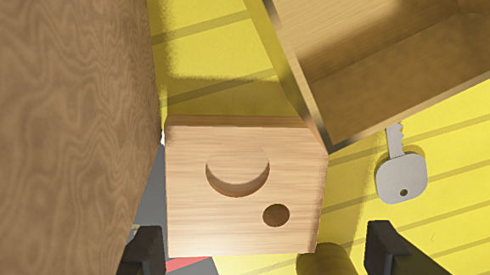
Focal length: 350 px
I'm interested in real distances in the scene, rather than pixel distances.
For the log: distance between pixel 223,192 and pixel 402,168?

around 3 inches

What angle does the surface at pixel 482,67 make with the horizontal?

around 90 deg

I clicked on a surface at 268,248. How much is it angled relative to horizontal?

around 0 deg

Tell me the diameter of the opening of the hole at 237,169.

around 1 inch

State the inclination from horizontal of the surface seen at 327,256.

around 90 deg

